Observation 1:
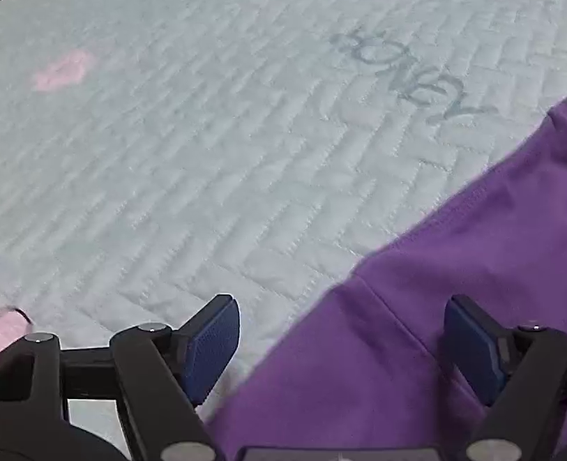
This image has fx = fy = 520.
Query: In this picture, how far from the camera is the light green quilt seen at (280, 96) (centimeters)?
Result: about 27.9 cm
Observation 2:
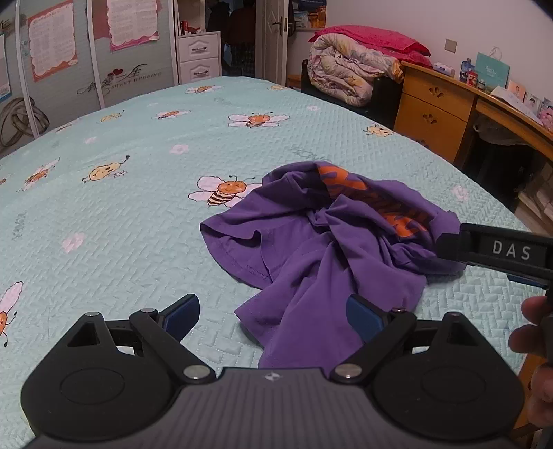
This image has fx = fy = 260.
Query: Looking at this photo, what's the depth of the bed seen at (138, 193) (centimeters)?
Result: about 40.6 cm
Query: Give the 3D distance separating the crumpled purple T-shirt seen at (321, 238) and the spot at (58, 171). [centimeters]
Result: about 69.4 cm
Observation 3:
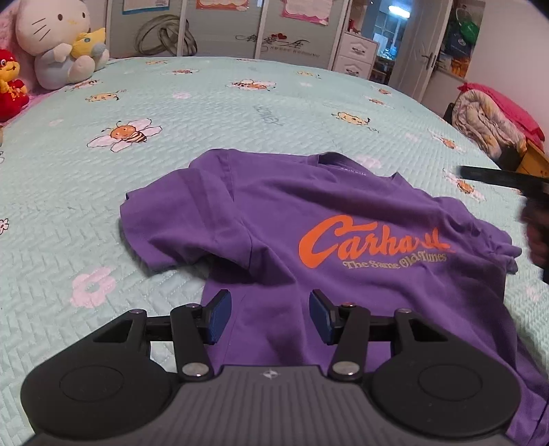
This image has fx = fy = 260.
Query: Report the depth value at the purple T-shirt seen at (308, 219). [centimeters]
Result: about 29.8 cm
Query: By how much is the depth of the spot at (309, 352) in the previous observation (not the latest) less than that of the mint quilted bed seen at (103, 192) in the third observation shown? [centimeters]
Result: 7.0 cm
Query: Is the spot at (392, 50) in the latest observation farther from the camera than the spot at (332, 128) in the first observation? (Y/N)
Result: Y
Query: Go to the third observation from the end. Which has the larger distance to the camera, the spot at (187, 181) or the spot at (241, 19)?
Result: the spot at (241, 19)
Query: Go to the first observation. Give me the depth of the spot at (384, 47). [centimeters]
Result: about 30.0 cm
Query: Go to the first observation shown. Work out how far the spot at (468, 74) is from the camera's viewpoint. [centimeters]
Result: about 26.9 cm
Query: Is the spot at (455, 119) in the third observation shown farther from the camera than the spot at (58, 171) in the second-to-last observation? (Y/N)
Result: Y
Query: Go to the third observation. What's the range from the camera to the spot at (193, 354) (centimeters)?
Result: about 6.5 cm
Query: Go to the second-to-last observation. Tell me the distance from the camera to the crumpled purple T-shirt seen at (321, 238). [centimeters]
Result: about 31.7 cm
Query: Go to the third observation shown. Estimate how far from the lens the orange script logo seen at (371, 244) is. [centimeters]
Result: about 28.2 cm
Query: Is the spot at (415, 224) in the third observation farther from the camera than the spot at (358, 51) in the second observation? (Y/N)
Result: N
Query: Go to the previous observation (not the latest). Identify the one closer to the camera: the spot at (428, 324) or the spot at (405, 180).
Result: the spot at (428, 324)
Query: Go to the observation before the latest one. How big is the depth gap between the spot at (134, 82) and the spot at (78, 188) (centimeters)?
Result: about 115.0 cm
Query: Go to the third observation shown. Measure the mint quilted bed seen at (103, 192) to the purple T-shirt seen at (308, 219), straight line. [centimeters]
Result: about 27.0 cm
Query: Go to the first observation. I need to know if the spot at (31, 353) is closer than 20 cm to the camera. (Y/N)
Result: Y
